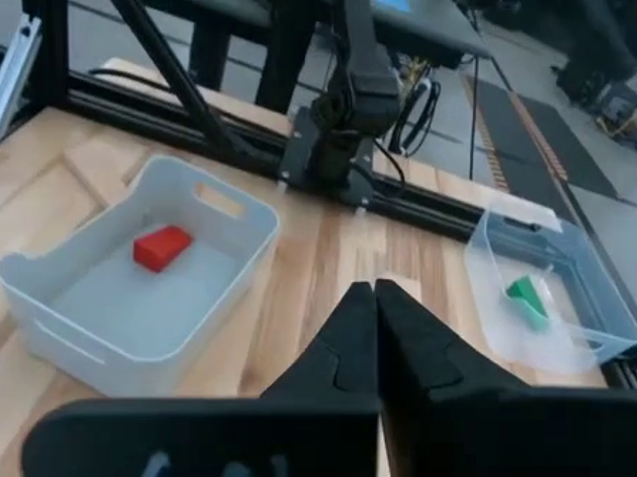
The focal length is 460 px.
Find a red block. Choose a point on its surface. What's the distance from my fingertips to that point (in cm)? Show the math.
Where the fingertips would meet: at (367, 300), depth ≈ 10.9 cm
Red block: at (163, 244), depth ≈ 43.6 cm
Forward = object depth − fingertip depth = 43.6 − 10.9 = 32.7 cm
Right of the fingertips ≈ -16.2 cm
Down from the fingertips ≈ 0.2 cm
Distance = √(forward² + right² + down²) = √(32.7² + (-16.2)² + 0.2²) = 36.5 cm
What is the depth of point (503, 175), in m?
2.911
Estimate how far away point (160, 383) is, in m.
0.317
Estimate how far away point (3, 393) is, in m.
0.317
